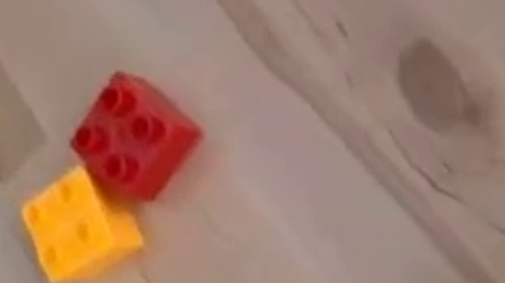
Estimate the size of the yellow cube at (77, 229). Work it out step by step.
Real size ≈ 3.5 cm
Edge pixels: (49, 186), (105, 270)
Size in the image = √((105 − 49)² + (270 − 186)²) = 101 px
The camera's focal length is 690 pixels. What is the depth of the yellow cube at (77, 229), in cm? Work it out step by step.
Depth = focal length × real size / size in the image = 690 × 3.5 / 101 = 23.9 cm
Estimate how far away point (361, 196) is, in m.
0.21
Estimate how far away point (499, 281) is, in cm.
19.0
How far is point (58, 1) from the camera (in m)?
0.27
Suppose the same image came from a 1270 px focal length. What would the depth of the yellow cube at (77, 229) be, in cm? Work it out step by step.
Depth = focal length × real size / size in the image = 1270 × 3.5 / 101 = 44.0 cm
